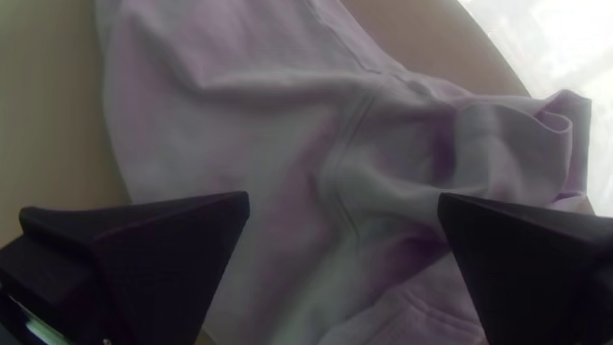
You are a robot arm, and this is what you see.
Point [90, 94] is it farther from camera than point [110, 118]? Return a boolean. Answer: True
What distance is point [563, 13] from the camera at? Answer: Approximately 28.0 centimeters.
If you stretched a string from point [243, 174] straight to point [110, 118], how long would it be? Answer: Approximately 9.5 centimeters.
